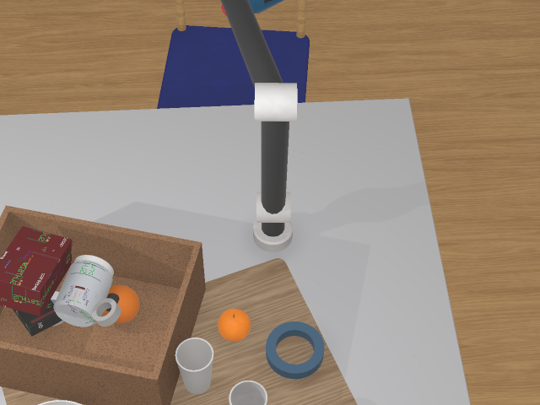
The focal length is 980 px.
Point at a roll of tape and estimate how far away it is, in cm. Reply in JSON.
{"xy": [290, 368], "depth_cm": 188.7}
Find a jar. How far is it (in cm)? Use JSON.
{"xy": [83, 289], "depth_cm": 185.1}
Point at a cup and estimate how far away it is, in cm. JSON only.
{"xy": [195, 359], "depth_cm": 187.3}
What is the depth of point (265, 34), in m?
3.112
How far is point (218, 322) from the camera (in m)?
1.925
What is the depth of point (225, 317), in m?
1.916
